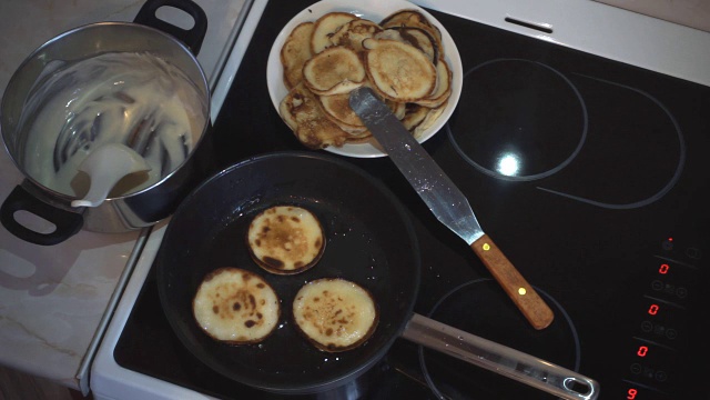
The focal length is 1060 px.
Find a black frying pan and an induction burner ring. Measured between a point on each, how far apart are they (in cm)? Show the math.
Black frying pan: at (347, 255), depth ≈ 120.8 cm
Induction burner ring: at (518, 120), depth ≈ 127.5 cm
Gap in the image plane ≈ 25.9 cm
Depth gap = 127.5 - 120.8 = 6.7 cm
Straight-line distance = √(gap in the image plane² + depth gap²) = √(25.9² + 6.7²) = 26.8 cm
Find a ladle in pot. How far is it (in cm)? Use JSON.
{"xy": [108, 171], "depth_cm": 114.2}
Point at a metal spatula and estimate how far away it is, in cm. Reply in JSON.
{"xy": [445, 200], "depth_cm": 118.5}
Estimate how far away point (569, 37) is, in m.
1.323
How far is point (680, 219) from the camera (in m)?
1.223
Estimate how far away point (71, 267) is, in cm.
119.2
